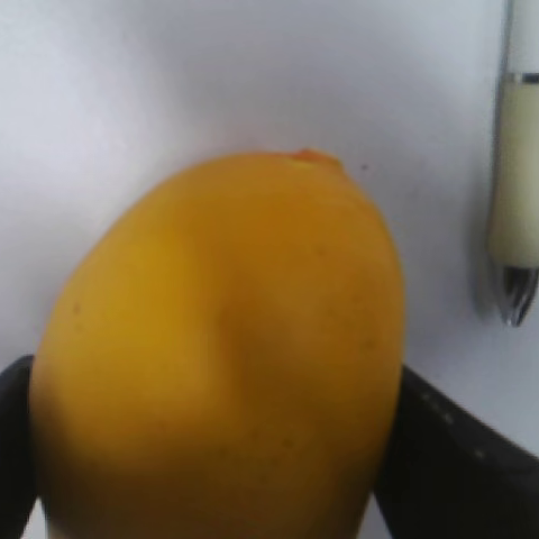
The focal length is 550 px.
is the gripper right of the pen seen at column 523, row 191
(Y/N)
N
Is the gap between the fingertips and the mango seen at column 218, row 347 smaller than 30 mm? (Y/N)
N
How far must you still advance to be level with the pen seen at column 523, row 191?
about 0.4 in
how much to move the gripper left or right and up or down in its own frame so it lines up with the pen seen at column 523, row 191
2.5 in right / 1.8 in up
